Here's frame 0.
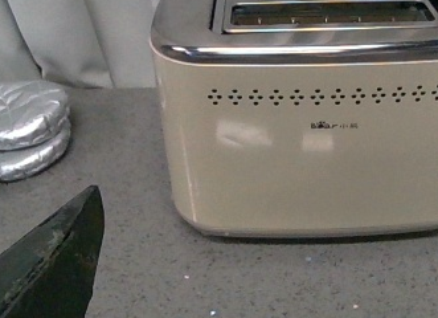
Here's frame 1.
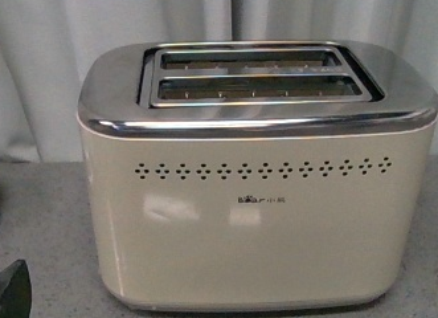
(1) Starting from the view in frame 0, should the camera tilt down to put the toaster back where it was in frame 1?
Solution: no
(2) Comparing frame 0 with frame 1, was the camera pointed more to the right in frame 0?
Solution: no
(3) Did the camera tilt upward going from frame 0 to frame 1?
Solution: yes
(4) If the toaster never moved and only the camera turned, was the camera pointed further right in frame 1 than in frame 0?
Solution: yes
